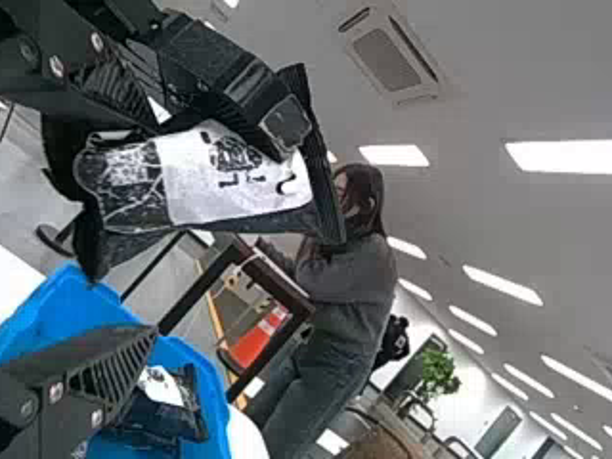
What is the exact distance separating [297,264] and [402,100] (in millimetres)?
2613

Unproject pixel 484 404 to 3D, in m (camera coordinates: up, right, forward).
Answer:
(-2.741, 2.791, 6.515)

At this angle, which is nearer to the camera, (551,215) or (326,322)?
(326,322)

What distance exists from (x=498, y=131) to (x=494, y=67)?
0.575 meters

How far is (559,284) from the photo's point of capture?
164.28 inches

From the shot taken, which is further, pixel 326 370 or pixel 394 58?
pixel 394 58

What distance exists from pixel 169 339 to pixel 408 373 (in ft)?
22.353

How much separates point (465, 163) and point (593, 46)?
1.690 m

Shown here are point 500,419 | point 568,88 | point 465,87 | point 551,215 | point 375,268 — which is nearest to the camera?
point 375,268

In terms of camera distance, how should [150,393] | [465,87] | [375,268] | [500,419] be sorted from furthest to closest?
[500,419], [465,87], [375,268], [150,393]

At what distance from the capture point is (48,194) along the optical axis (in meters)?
3.971

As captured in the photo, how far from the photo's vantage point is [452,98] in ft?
10.288

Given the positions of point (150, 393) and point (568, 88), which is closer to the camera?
point (150, 393)

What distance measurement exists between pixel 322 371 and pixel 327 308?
0.224m

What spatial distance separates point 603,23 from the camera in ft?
6.337

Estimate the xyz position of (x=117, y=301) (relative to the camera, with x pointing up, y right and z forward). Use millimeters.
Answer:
(-89, -234, 510)

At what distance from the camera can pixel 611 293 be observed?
3.666 meters

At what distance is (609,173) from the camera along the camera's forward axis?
256.0 cm

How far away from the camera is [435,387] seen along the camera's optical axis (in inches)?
260.38

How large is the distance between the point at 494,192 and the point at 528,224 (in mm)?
426

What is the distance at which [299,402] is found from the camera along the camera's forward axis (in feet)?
4.860

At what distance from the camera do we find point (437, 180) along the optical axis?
428.7 cm

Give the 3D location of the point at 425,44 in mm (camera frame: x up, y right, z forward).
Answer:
(1289, 831, 2893)
